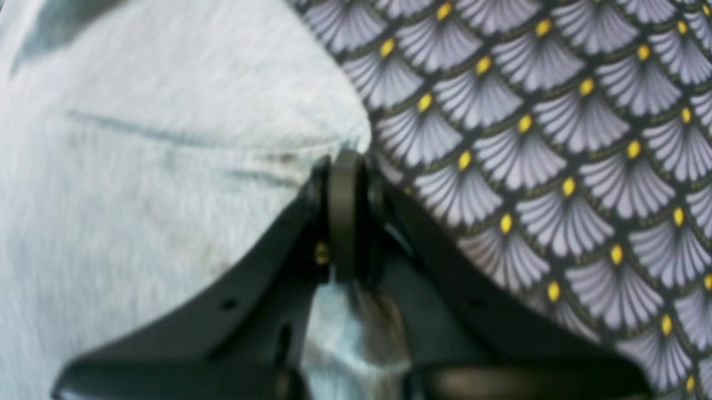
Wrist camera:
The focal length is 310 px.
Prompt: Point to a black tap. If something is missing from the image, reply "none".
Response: none

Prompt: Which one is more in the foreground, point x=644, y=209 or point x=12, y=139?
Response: point x=644, y=209

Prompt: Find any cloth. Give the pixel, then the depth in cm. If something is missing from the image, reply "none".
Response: x=139, y=167, 13.0 cm

